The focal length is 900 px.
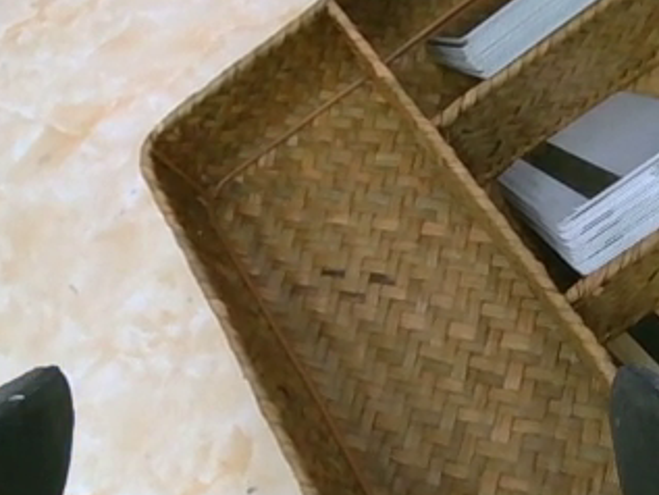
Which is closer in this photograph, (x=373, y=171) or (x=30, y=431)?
(x=30, y=431)

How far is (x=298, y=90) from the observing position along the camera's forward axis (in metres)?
0.406

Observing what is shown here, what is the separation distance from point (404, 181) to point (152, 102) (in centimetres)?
15.2

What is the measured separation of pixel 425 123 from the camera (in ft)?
1.069

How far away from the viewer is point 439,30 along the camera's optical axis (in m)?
0.411

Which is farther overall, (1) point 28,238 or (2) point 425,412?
(1) point 28,238

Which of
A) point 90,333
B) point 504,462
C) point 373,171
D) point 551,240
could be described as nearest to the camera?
point 551,240

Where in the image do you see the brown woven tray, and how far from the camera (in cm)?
(314, 277), 39.0 cm

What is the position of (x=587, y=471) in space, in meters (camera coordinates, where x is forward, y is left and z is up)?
(0.318, -0.093, -0.080)

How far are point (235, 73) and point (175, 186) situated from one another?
0.175 feet

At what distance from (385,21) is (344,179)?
0.072m

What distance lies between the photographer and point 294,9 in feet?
1.495

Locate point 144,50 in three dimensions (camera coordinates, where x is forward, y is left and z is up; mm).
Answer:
(485, 98, 105)

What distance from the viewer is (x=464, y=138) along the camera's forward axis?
342mm

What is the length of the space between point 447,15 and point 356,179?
0.088 m

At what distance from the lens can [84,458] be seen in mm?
403

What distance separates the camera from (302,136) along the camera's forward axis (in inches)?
16.51

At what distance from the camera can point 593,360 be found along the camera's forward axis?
27.6cm
